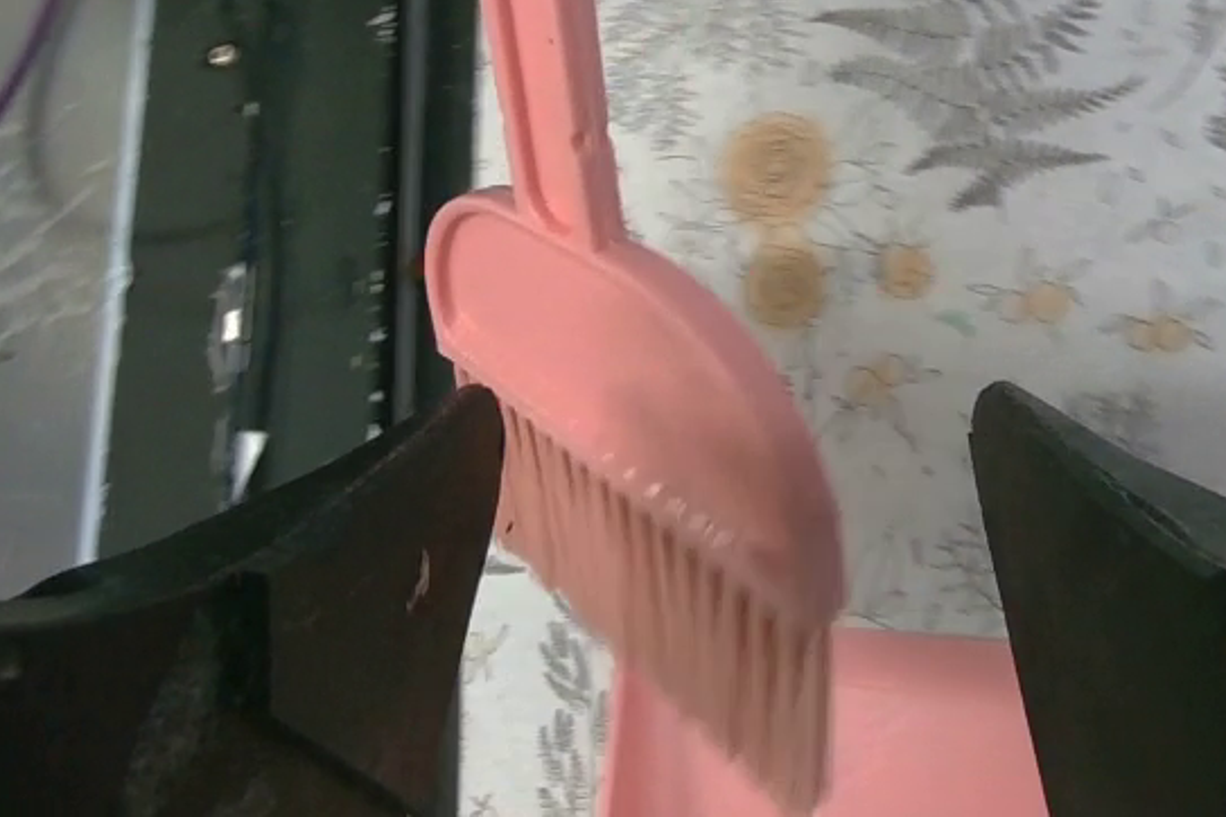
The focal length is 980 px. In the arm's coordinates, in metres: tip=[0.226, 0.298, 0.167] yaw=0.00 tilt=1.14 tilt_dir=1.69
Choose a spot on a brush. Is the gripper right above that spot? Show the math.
Brush: at (619, 346)
Going straight down, the gripper lands at: (735, 406)
Error right in the picture ≈ -0.022 m
Error up in the picture ≈ 0.012 m
Picture right, in the arm's axes = (cos(yaw), sin(yaw)) = (cos(0.00), sin(0.00)) = (1.000, 0.000)
Picture up, in the arm's axes = (-sin(yaw), cos(yaw)) = (0.000, 1.000)
Move = error right · picture right + error up · picture up = -0.022 · (1.000, 0.000) + 0.012 · (0.000, 1.000) = (-0.022, 0.012) m
New position = tip + move = (0.226, 0.298) + (-0.022, 0.012) = (0.204, 0.310) m
Length of the move = √((-0.022)² + 0.012²) = 0.025 m
Lined up (within 0.02 m)? 0.025 ≥ 0.02, so no
